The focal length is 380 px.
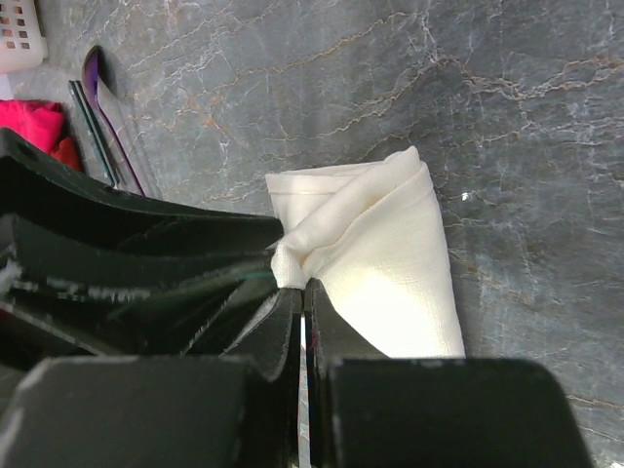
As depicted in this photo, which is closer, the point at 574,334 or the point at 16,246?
the point at 16,246

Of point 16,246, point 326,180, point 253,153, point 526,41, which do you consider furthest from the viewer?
point 253,153

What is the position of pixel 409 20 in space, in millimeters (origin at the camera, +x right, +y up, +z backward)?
(39, 84, -148)

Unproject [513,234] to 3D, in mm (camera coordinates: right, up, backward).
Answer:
(77, 0, -144)

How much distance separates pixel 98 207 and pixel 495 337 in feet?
0.539

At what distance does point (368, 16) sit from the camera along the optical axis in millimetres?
159

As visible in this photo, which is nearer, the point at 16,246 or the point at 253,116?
the point at 16,246

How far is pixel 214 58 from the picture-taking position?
22.9cm

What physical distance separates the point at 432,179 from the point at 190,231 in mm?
105

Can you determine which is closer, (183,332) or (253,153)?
(183,332)

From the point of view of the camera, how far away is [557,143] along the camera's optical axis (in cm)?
12.7

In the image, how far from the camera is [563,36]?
119mm

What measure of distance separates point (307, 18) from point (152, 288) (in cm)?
14.1

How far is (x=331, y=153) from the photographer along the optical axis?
0.191 meters

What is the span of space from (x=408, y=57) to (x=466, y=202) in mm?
63

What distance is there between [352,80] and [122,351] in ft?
0.467

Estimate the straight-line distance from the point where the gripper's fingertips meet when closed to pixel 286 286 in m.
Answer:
0.017

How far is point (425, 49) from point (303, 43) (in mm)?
64

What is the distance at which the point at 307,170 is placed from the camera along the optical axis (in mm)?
202

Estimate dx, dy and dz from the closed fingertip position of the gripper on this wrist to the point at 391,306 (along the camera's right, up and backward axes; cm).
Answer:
(3.8, -1.1, -1.9)

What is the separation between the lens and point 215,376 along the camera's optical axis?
3.4 centimetres

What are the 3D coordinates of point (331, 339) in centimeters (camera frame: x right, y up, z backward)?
(0.5, -2.4, -8.8)

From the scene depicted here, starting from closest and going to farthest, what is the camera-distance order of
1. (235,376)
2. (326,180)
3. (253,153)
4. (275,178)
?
(235,376) → (326,180) → (275,178) → (253,153)

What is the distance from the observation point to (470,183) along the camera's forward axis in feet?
0.490

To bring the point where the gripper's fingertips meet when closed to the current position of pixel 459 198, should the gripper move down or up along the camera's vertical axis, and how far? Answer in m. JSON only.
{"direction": "up", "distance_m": 0.035}

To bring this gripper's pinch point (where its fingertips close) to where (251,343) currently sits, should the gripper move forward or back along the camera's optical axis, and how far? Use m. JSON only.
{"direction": "back", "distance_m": 0.064}

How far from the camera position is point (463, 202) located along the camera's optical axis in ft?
0.503
